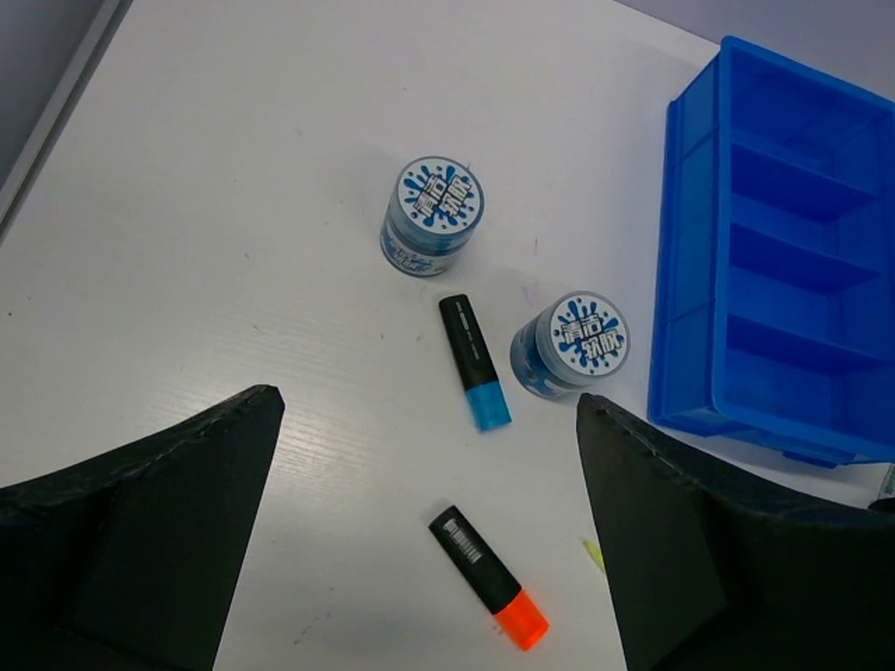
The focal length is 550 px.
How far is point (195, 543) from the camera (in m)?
0.10
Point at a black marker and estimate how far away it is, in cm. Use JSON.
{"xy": [485, 573], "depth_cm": 36.8}
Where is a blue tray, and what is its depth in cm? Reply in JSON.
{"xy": [775, 334], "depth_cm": 44.4}
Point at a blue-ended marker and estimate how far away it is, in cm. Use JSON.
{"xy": [480, 380], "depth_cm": 40.5}
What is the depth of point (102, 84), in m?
0.41
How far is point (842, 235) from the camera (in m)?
0.53
